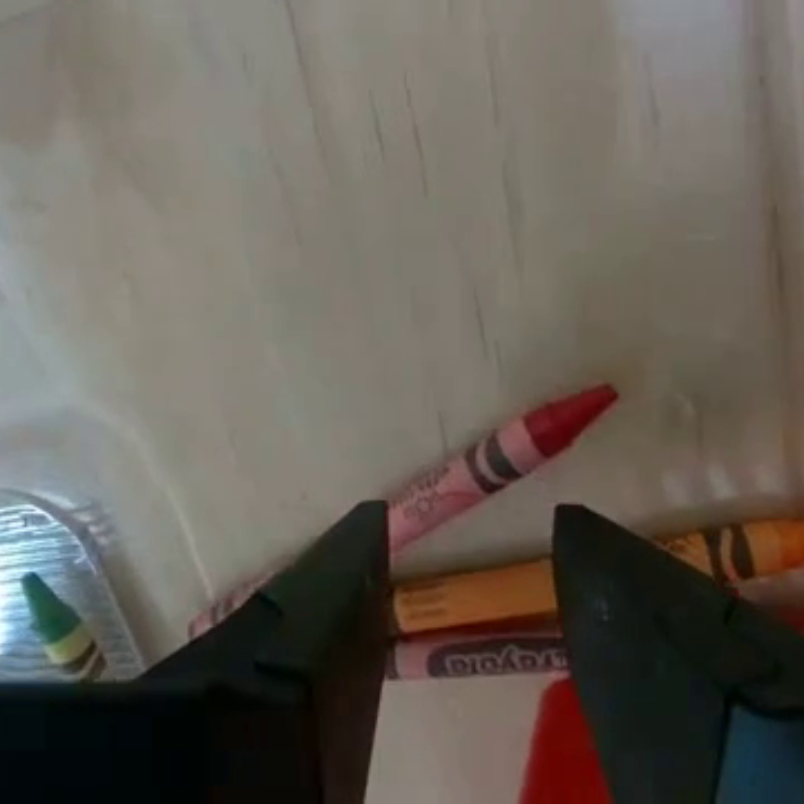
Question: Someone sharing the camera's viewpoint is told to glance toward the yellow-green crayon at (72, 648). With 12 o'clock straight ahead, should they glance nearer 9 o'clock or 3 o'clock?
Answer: 9 o'clock

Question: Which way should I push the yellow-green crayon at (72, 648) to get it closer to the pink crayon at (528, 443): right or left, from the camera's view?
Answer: right

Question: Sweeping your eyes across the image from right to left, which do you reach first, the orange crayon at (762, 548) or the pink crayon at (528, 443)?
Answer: the orange crayon

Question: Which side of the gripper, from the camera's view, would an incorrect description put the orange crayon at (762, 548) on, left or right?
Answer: left

